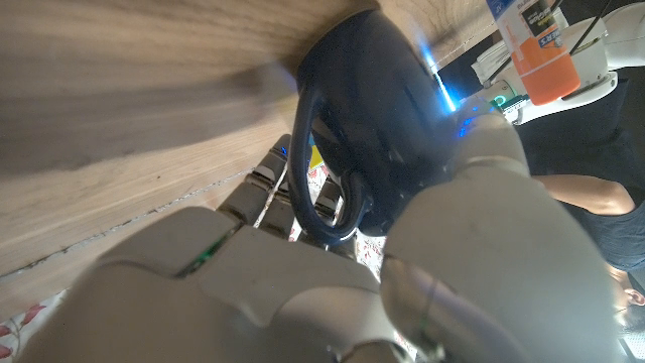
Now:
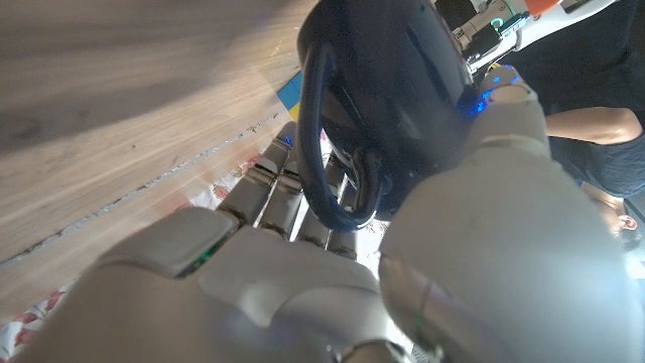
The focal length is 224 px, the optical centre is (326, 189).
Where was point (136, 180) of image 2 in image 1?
[149, 205]
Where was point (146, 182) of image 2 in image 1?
[158, 206]
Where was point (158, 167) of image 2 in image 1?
[173, 194]
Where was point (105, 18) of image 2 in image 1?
[172, 85]
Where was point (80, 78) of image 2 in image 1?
[136, 126]
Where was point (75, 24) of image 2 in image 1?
[148, 90]
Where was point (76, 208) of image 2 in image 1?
[88, 228]
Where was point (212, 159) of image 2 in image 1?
[221, 188]
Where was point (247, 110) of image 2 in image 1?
[264, 149]
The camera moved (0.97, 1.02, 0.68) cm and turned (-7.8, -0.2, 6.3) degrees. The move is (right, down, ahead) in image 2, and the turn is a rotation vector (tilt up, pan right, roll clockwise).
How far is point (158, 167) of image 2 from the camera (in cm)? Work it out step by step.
Match in image 1: (173, 194)
Lens distortion: small
With the camera's turn undone = (173, 194) rotated by (7.8, 0.2, -6.3) degrees = (174, 180)
Shift in x = 174 − 158 = 16 px
Pixels from centre = 174 − 326 = -152 px
Depth = (focal length × move right − pixels from centre × move ahead) / shift = (224 × 0.97 − (-152) × 0.68) / 16 = (217.28 − (-103.36)) / 16 = 320.64 / 16 = 20.0 cm
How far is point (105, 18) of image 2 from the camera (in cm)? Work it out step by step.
Match in image 1: (172, 85)
Lens distortion: small, but non-square pixels can throw off triangulation
Depth ≈ 7.2 cm
